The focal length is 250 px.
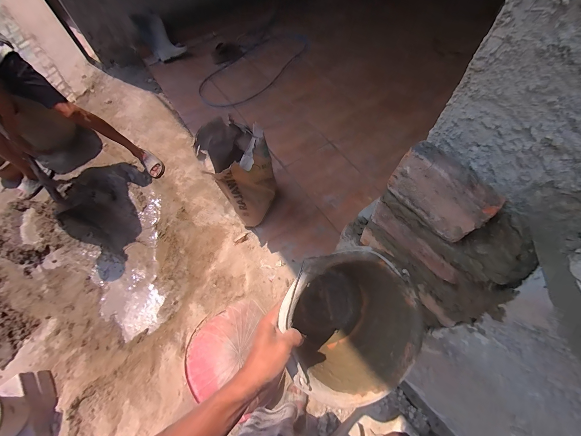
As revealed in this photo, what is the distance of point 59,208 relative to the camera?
1596 millimetres

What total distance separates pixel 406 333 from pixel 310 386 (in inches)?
7.77

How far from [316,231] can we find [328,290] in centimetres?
93.6

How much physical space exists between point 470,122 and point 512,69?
69 millimetres

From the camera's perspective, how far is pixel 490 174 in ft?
1.109

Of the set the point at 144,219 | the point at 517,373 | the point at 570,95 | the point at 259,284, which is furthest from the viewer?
the point at 144,219

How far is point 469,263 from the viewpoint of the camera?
1.269 feet

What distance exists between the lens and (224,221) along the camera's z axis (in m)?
1.546

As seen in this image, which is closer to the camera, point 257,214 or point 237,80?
point 257,214

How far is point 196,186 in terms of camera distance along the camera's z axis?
1.667 m

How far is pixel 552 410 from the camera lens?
16.42 inches

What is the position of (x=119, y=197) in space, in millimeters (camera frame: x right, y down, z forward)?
(-1200, -144, 1768)

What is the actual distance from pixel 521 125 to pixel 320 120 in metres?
1.807

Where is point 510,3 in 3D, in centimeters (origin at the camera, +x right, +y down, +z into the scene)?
(20.9, -20.4, 23.9)

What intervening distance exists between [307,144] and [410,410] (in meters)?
1.561

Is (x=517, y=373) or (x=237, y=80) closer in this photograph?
(x=517, y=373)

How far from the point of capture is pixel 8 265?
59.17 inches

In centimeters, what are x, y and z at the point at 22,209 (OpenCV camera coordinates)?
(-173.6, -5.6, 163.0)

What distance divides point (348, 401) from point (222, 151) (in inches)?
43.16

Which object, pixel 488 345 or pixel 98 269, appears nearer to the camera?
pixel 488 345

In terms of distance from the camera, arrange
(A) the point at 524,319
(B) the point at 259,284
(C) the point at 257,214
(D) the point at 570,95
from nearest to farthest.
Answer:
(D) the point at 570,95 < (A) the point at 524,319 < (B) the point at 259,284 < (C) the point at 257,214

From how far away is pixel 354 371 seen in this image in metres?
0.465

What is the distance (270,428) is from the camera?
580mm
